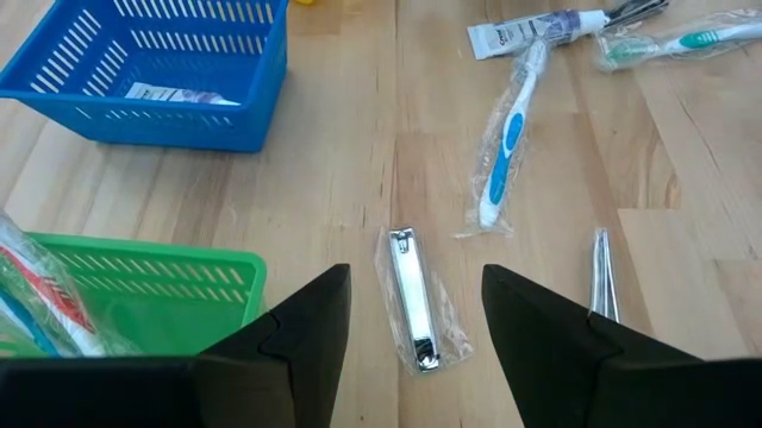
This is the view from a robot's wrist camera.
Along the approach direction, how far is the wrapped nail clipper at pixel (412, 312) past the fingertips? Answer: 80mm forward.
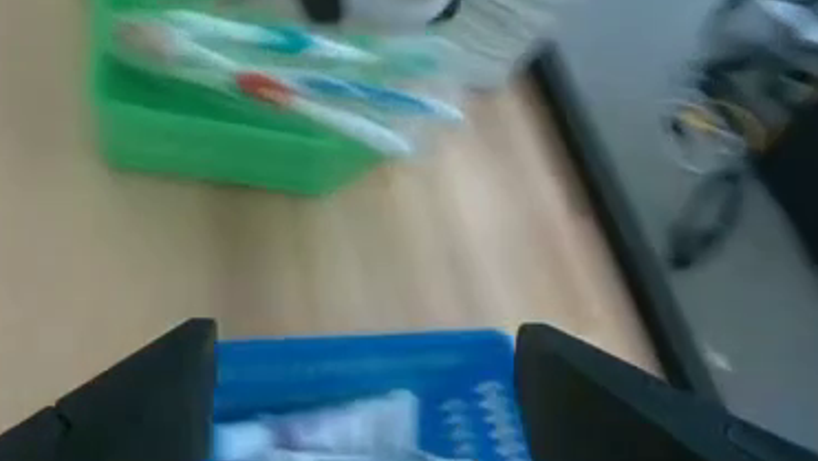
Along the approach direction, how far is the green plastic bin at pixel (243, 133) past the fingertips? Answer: 224mm forward.
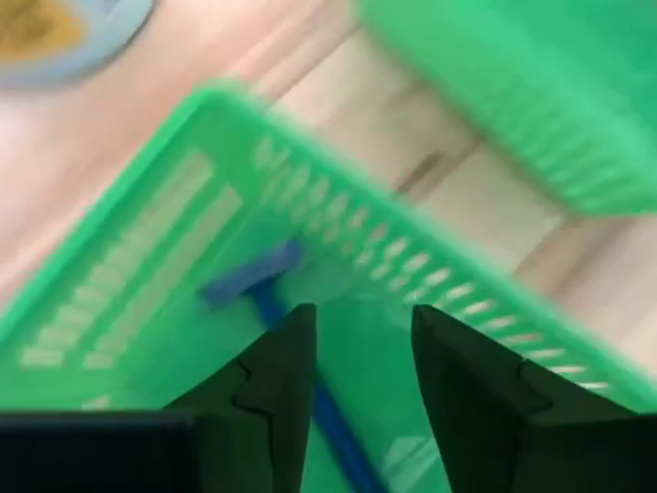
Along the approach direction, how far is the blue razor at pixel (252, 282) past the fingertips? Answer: 48mm forward.
